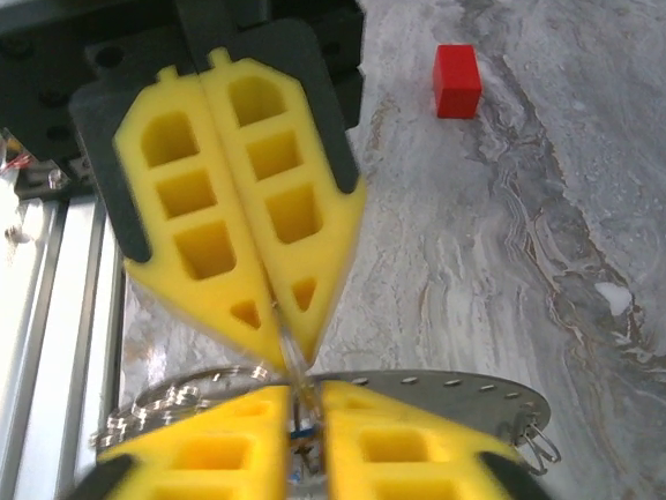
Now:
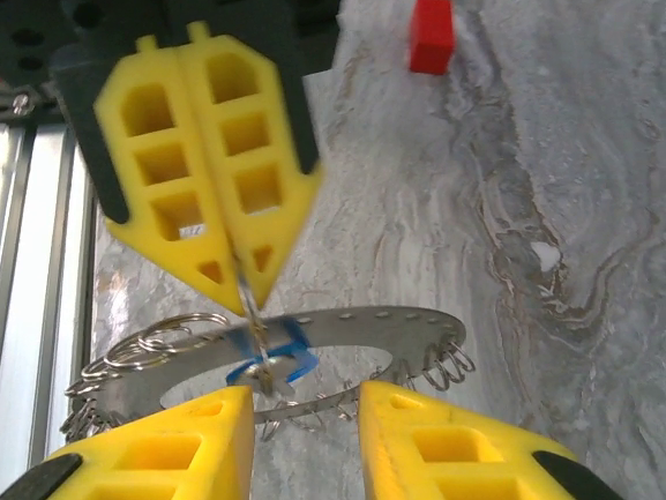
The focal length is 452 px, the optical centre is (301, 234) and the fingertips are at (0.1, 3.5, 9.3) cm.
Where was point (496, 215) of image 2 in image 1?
[551, 256]
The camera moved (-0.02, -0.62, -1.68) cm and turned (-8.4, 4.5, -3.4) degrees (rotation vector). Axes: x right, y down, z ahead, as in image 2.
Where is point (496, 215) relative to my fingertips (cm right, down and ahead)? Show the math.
Same point in image 1: (551, 256)
Lens distortion: small, but the parallax is too slight for a reliable depth
Depth by eye ≈ 31.0 cm
Right of the camera ≈ 13.5 cm
Down from the camera ≈ -1.4 cm
From the fingertips = (right, down, depth) − fingertips = (13.5, -1.4, 31.0) − (0.1, 3.5, 9.3) = (13.4, -4.9, 21.7) cm
Between the fingers? no
